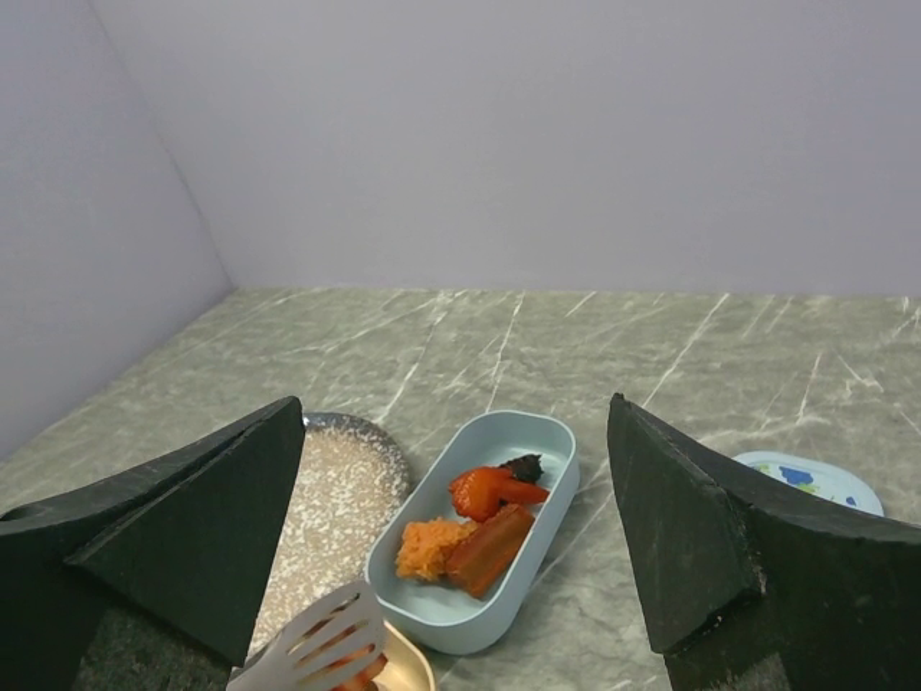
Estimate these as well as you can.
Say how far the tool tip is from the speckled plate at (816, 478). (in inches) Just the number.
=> 14.1
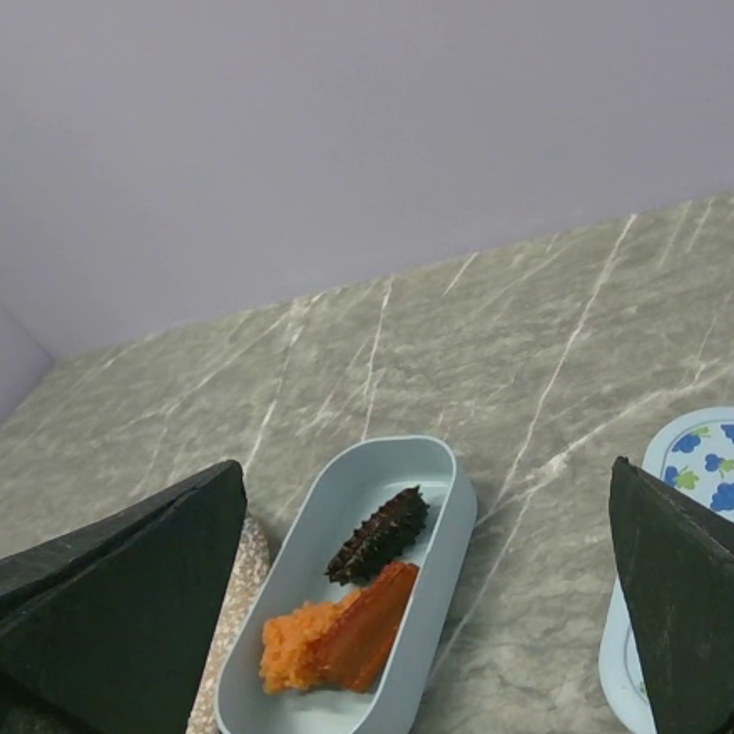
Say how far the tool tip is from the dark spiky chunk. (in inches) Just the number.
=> 9.6
